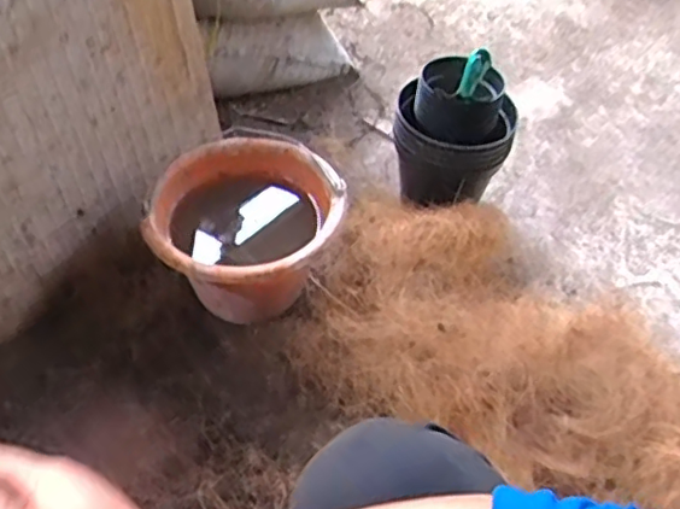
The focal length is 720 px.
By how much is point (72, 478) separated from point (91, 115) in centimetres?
66.7

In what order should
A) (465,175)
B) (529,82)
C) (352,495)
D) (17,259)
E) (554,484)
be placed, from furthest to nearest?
(529,82)
(465,175)
(17,259)
(554,484)
(352,495)

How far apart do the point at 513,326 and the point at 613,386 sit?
0.443ft

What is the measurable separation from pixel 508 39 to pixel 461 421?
3.025 feet

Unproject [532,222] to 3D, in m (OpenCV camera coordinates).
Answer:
(0.295, -0.049, 1.108)

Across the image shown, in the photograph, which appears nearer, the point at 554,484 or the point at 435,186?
the point at 554,484

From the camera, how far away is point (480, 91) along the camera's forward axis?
3.326 ft

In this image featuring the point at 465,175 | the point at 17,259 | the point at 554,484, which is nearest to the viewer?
the point at 554,484

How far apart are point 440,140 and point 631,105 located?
0.57 metres

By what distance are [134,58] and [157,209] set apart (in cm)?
20.3

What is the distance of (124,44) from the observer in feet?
2.99

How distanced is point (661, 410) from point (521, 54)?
0.82m

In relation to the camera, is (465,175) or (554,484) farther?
(465,175)

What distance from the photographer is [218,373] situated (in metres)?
0.92

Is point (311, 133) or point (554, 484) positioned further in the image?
point (311, 133)

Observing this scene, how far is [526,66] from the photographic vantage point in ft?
4.63

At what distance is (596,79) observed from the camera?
138.1 centimetres

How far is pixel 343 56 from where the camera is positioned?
1337 mm

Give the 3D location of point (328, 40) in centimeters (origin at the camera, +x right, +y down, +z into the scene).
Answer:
(-2.1, -38.5, 129.0)

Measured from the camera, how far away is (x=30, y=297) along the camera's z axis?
0.92 m

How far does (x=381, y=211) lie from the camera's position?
1022 mm

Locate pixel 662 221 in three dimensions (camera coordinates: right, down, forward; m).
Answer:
(0.503, -0.052, 1.128)

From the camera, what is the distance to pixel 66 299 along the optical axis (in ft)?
3.08
